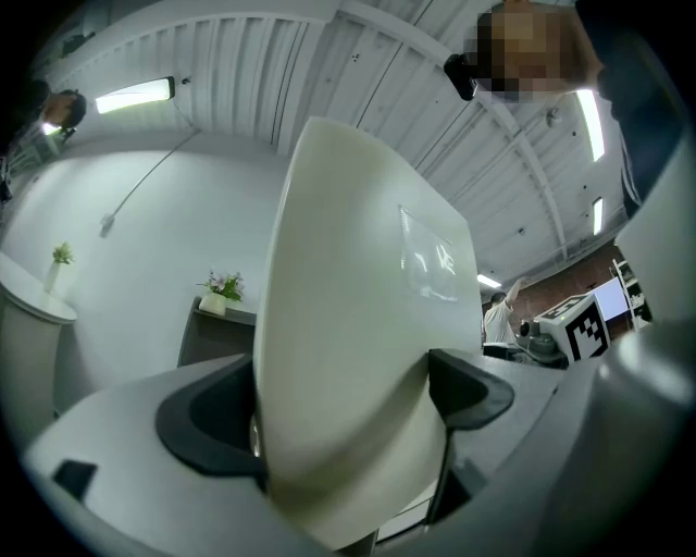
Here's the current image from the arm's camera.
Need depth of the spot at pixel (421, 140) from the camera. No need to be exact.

134 centimeters.

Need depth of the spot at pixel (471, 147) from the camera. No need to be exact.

127 centimeters.

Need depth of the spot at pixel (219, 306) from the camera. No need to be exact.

56 centimeters.

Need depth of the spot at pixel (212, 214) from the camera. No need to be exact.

81 centimeters.

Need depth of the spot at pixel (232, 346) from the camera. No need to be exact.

61 centimeters.

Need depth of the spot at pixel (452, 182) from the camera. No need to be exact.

170 centimeters.

